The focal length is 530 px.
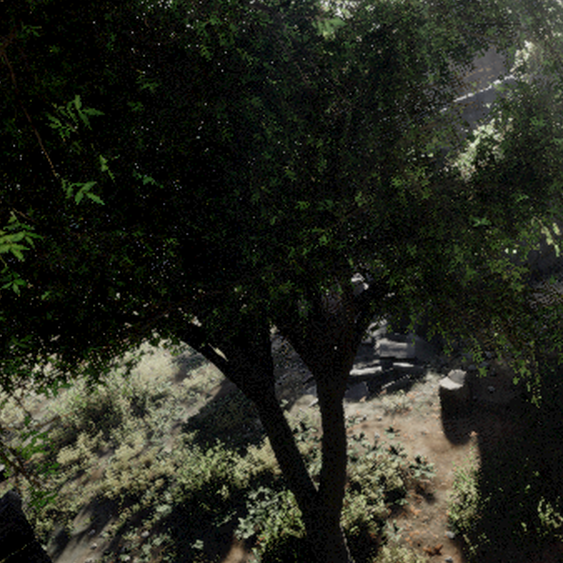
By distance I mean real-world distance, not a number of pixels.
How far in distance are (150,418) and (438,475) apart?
21.2ft

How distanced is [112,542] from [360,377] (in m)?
4.83

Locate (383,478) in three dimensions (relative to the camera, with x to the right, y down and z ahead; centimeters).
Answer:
(160, 287, 817)

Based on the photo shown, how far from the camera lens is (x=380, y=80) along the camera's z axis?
350 cm

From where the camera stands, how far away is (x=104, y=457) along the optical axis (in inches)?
444

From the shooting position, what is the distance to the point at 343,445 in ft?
20.5

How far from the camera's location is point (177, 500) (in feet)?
29.0

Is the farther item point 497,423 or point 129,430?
point 129,430

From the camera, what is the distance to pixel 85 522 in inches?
384

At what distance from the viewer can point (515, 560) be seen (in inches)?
246

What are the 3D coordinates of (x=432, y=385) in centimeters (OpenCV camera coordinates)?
(292, 192, 1006)

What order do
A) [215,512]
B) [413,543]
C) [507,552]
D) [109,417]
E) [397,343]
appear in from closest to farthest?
[507,552] < [413,543] < [215,512] < [397,343] < [109,417]

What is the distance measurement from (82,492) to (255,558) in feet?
12.5

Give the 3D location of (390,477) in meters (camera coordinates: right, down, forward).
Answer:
(1.68, 2.82, 8.07)

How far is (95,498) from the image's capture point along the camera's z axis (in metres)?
10.1

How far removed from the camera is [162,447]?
10700mm

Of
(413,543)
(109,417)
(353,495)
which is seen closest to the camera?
(413,543)

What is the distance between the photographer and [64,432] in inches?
488

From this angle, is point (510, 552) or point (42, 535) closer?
point (510, 552)

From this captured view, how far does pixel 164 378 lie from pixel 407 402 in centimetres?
615

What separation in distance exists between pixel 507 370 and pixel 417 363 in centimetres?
183

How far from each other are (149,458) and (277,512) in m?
3.03

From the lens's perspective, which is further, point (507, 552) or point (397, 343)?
point (397, 343)
